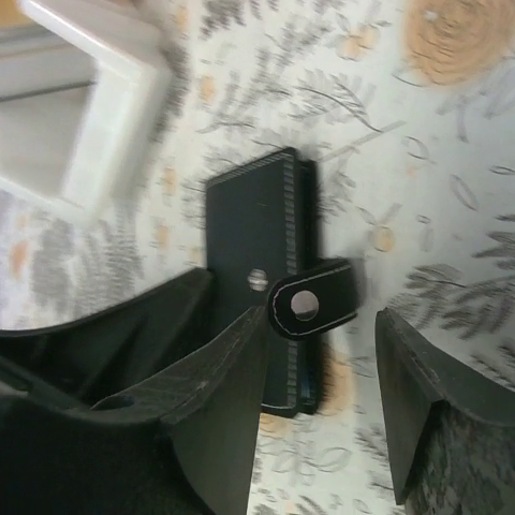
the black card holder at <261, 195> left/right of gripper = Left.
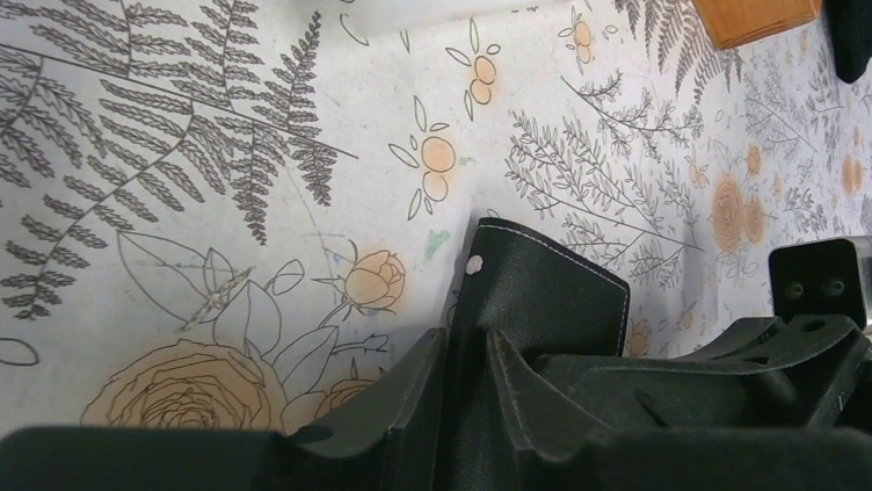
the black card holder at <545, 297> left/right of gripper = Right.
